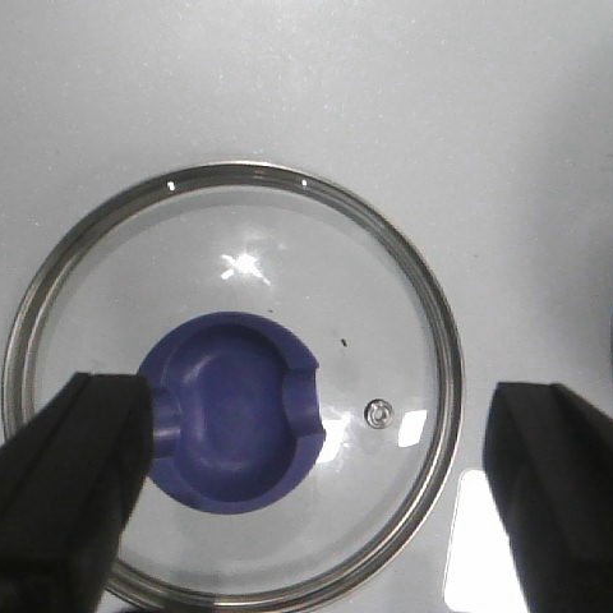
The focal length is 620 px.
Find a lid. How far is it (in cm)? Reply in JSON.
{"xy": [222, 280], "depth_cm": 25.2}
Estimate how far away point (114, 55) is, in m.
0.25
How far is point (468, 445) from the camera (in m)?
0.26
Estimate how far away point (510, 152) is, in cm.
26.1
